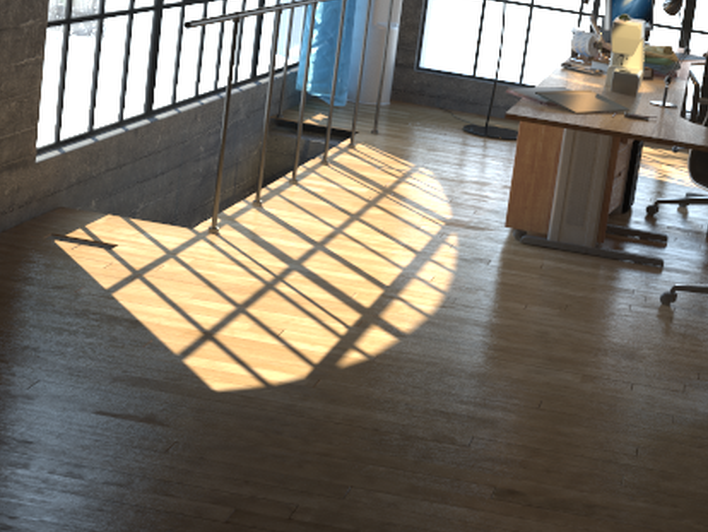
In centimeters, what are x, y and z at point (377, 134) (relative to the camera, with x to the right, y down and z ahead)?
(13, -73, 842)

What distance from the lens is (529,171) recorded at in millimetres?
6227

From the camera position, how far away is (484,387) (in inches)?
175

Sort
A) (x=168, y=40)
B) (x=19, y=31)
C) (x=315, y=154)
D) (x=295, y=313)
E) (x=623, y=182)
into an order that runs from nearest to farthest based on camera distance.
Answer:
(x=295, y=313) → (x=19, y=31) → (x=623, y=182) → (x=315, y=154) → (x=168, y=40)

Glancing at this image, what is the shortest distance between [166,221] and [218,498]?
380 centimetres

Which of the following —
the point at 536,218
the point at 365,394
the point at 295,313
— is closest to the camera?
the point at 365,394

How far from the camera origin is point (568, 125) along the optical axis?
4.72 metres

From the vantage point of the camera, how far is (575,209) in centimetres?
618

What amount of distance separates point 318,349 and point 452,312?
71cm

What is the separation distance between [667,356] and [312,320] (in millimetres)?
1173

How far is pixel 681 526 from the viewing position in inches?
142

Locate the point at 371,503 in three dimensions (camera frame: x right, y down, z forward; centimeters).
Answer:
(5, 55, 355)

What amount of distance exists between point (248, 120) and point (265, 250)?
2.61m

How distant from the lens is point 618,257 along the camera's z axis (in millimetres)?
6177

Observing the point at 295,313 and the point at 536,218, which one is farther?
the point at 536,218

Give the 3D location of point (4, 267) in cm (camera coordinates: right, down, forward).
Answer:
(-112, 0, 508)

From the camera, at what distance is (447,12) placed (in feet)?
82.4

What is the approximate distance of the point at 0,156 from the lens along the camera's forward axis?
5386 mm

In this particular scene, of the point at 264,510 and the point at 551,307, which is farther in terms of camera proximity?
the point at 551,307

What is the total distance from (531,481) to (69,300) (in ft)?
5.67

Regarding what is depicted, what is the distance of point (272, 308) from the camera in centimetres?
497

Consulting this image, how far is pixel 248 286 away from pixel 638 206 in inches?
111

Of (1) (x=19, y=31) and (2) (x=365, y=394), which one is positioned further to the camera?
(1) (x=19, y=31)
